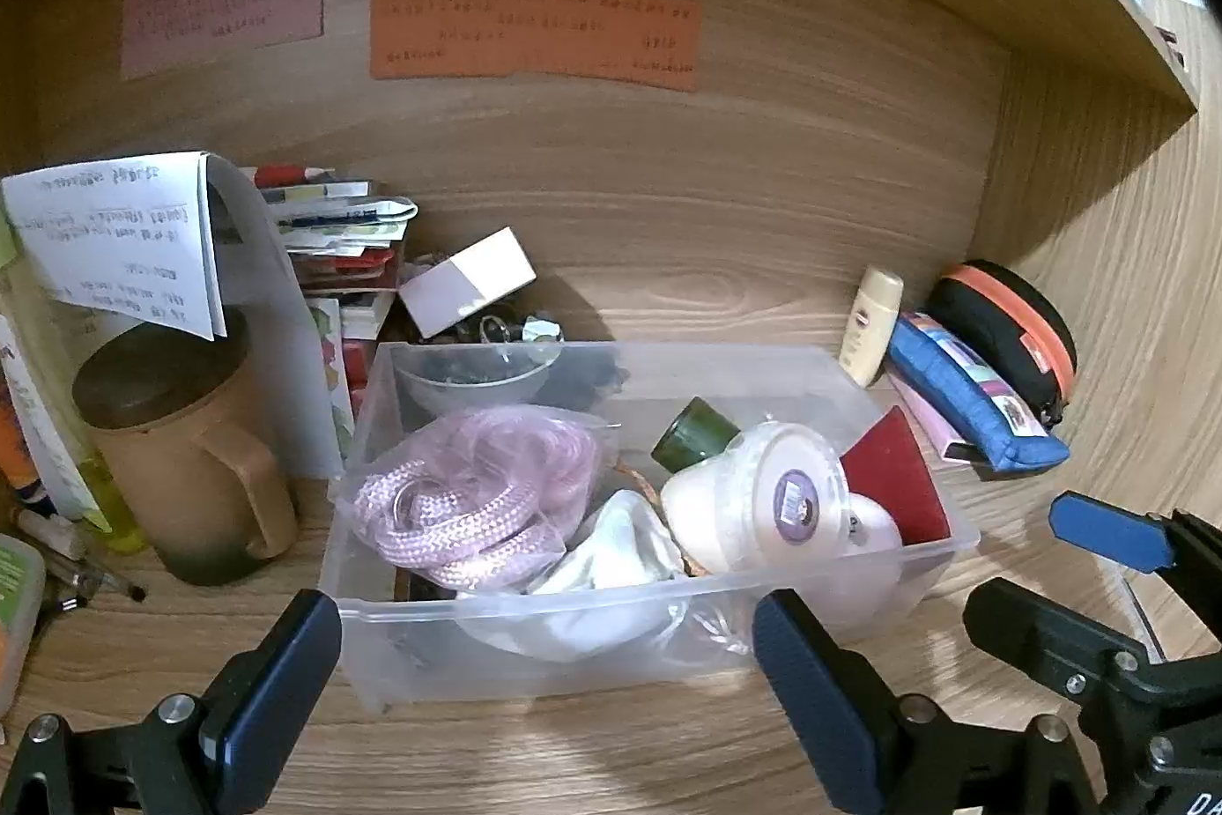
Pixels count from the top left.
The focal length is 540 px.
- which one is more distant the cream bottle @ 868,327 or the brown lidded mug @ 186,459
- The cream bottle.
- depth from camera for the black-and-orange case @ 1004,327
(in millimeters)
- 330 millimeters.
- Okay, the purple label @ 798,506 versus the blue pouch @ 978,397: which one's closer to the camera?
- The purple label.
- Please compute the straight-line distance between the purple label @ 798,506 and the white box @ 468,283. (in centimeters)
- 21.4 centimeters.
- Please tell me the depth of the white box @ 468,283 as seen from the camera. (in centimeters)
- 30.1 centimeters.
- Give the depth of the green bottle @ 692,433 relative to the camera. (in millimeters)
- 288 millimeters.
